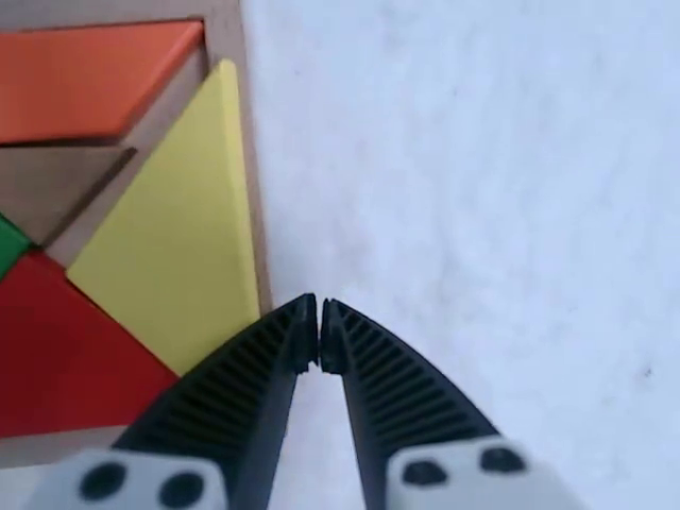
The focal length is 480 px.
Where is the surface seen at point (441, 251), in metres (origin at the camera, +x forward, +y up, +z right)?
(0.151, 0.001, 0.029)

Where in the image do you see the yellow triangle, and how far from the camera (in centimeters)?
(171, 250), 13.3 centimeters

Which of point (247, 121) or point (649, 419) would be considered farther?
point (649, 419)

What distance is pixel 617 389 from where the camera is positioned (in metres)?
0.159

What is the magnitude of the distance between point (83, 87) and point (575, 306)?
158 millimetres

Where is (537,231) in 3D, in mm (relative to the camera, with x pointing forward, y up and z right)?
(150, 8, 59)

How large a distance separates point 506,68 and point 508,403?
104 mm

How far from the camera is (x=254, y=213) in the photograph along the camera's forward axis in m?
0.141

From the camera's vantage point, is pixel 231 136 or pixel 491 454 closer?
pixel 491 454

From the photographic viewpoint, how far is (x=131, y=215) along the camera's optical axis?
0.436 ft

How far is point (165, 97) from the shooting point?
0.445 feet

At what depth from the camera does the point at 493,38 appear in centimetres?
14.4

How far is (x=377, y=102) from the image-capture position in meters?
0.147

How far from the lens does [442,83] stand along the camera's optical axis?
14.6 cm

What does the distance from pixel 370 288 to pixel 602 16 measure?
0.361ft

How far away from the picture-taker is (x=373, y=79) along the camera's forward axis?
0.146 meters

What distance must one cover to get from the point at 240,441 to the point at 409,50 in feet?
0.388

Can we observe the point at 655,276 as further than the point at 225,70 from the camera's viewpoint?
Yes
